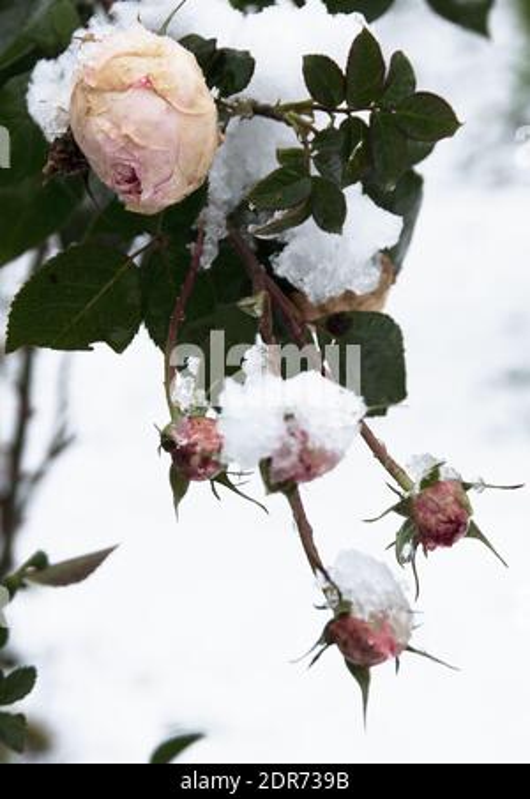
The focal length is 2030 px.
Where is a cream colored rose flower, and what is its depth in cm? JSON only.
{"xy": [143, 119], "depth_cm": 55.3}
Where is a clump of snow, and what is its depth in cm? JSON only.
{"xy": [281, 405], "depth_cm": 52.0}
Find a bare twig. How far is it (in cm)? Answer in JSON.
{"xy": [181, 315], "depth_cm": 58.8}
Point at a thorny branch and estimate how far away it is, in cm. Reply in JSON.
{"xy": [301, 342], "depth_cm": 58.5}
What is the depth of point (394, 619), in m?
0.531
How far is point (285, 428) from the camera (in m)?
0.516
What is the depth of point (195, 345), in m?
0.628
